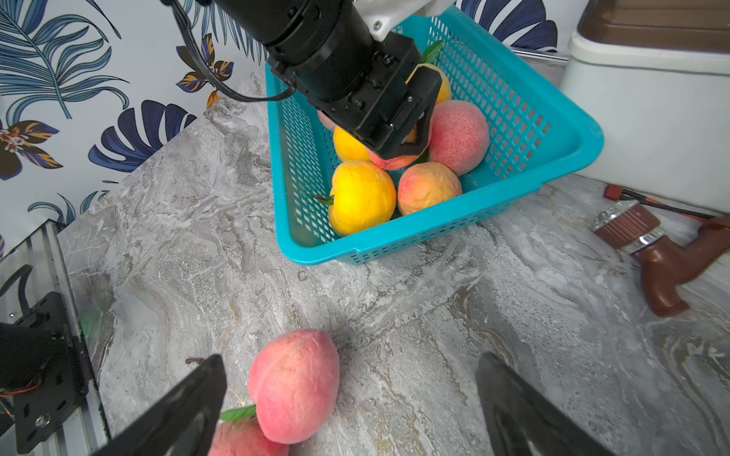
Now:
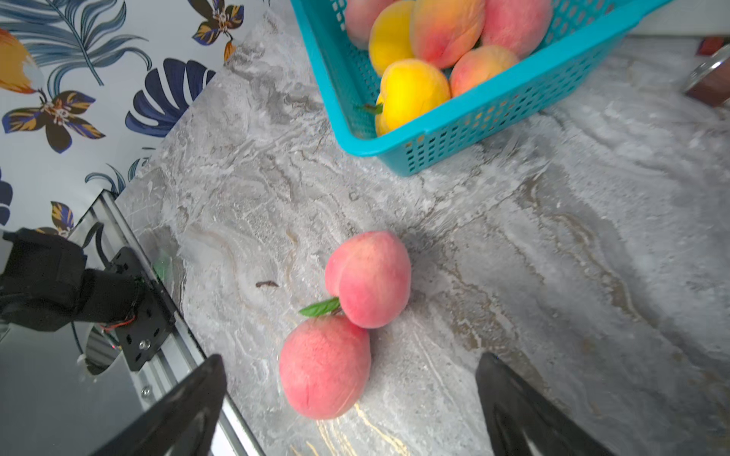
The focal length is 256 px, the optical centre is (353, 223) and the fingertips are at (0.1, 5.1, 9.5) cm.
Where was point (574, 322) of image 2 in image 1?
[490, 453]
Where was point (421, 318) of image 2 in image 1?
[347, 426]
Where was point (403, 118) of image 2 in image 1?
[351, 216]
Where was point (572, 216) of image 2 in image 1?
[496, 334]
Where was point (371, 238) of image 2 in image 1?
[299, 342]
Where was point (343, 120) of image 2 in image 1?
[286, 223]
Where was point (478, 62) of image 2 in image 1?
[419, 180]
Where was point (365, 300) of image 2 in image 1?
[280, 418]
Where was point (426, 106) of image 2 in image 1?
[372, 206]
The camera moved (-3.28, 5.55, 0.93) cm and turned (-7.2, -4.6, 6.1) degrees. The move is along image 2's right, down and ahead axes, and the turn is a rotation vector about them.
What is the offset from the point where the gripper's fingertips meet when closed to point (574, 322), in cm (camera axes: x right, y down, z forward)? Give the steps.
In image 1: (490, 453)
Lens distortion: small, but non-square pixels can throw off triangulation
Depth ≈ 19.6 cm
Right of the camera ≈ 17.0 cm
Down from the camera ≈ 7.2 cm
From the fingertips = (right, down, depth) - fingertips = (17.0, 7.2, 19.6) - (0.1, 5.1, 9.5) = (16.9, 2.1, 10.1) cm
Would closing now pinch that exact spot? no
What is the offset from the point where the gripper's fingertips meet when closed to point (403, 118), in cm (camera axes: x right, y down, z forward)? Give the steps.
In image 1: (351, 216)
Lens distortion: small, but non-square pixels can throw off triangulation
Depth ≈ 24.0 cm
Right of the camera ≈ 4.7 cm
Down from the camera ≈ -9.2 cm
From the fingertips = (right, down, depth) - fingertips = (4.7, -9.2, 24.0) - (0.1, 5.1, 9.5) = (4.6, -14.3, 14.5) cm
Would closing now pinch that exact spot? no
